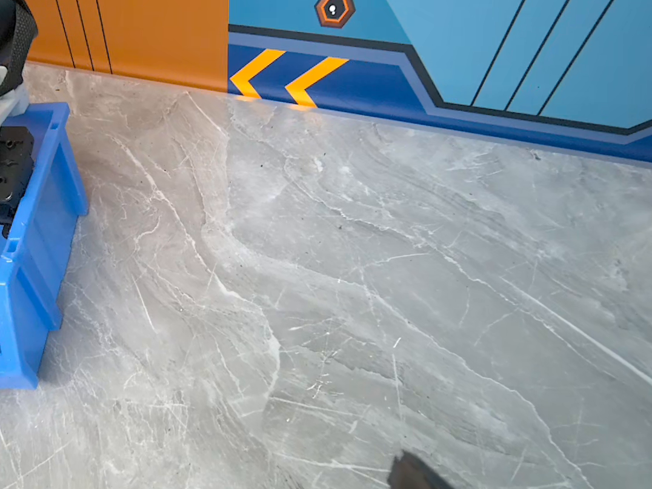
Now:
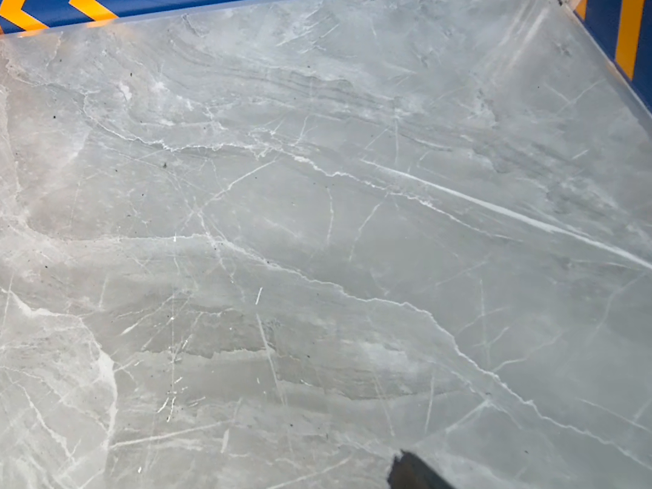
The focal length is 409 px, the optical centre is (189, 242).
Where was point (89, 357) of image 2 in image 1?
[263, 336]
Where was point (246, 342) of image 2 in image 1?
[381, 369]
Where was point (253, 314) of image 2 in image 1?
[390, 353]
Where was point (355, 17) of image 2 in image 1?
[518, 168]
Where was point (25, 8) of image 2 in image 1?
[251, 81]
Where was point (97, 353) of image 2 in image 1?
[269, 335]
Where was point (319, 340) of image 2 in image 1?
[438, 390]
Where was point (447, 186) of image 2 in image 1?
[570, 321]
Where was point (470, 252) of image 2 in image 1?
[578, 376]
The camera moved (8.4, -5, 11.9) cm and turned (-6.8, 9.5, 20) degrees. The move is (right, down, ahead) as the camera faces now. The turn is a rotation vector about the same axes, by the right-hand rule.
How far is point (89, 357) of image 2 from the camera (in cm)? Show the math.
Same point in image 1: (263, 336)
Lens distortion: small, but non-square pixels can throw off triangulation
Estimated depth ≈ 25.9 cm
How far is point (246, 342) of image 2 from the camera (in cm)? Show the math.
Same point in image 1: (381, 369)
Lens distortion: small, but non-square pixels can throw off triangulation
Estimated depth ≈ 25.1 cm
